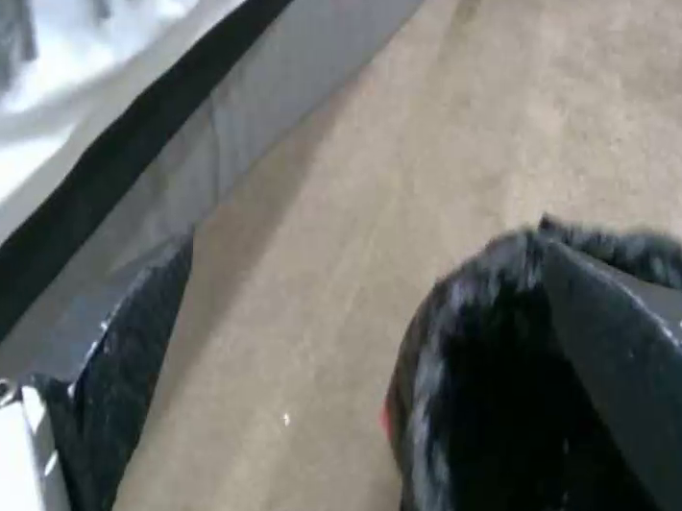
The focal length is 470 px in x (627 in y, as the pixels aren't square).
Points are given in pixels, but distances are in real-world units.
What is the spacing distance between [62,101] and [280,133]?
0.505 m

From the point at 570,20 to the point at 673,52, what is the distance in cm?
21.4

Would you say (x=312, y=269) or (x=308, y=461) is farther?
(x=312, y=269)

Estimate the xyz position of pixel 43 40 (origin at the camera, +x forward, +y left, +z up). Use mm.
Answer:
(249, 162, 88)

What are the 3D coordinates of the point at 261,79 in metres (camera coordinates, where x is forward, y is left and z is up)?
(0.669, 0.115, 0.190)

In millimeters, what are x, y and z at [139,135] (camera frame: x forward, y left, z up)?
(425, 186, 82)

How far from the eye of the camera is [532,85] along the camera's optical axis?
91.3 cm

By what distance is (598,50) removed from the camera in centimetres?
99.9

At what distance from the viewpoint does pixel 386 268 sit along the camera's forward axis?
0.648 meters

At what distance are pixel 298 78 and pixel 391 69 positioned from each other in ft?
0.817

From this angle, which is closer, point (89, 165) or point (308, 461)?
point (89, 165)

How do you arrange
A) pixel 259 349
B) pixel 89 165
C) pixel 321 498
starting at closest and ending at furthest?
pixel 89 165 < pixel 321 498 < pixel 259 349

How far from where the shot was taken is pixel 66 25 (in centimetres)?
25.9

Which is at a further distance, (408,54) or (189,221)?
(408,54)

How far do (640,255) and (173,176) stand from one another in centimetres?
49.3

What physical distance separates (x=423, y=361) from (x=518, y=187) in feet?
1.829

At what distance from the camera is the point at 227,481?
1.584ft

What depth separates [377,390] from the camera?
21.59 inches

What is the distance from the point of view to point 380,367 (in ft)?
1.851

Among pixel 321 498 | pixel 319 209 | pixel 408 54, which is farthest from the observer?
pixel 408 54

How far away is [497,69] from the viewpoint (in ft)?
3.078

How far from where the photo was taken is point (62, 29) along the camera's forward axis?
10.10 inches

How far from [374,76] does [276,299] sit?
449mm
